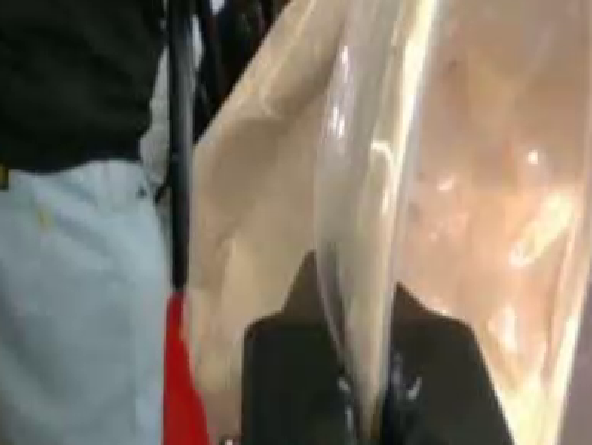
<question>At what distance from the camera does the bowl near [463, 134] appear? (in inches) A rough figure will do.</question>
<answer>approximately 8 in</answer>
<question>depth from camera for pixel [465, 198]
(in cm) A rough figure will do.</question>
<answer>approximately 20 cm</answer>
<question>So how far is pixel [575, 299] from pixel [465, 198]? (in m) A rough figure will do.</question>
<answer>approximately 0.04 m</answer>
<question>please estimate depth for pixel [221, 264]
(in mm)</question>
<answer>approximately 174 mm</answer>
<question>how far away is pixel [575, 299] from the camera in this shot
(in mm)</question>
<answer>approximately 206 mm</answer>
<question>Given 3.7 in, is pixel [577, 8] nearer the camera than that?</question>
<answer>no</answer>
